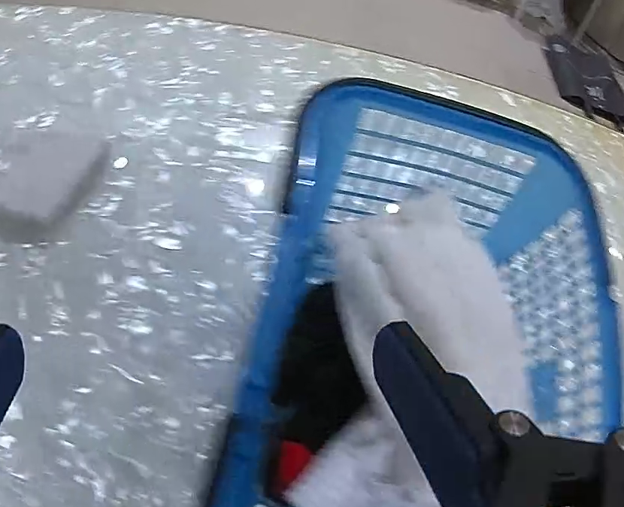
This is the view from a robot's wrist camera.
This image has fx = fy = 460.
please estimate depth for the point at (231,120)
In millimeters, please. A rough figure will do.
386mm.

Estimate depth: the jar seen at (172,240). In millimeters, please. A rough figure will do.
I'd need a view that shows the jar, and this one doesn't.

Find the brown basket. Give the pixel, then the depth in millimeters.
The camera can't see the brown basket from here.

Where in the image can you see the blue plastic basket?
(419,103)

